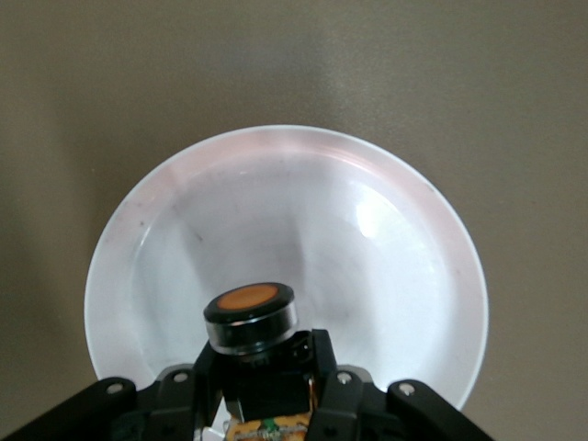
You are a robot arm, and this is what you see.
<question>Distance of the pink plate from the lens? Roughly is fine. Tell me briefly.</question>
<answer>Close to 7 inches.</answer>
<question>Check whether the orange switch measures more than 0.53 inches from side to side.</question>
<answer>yes</answer>
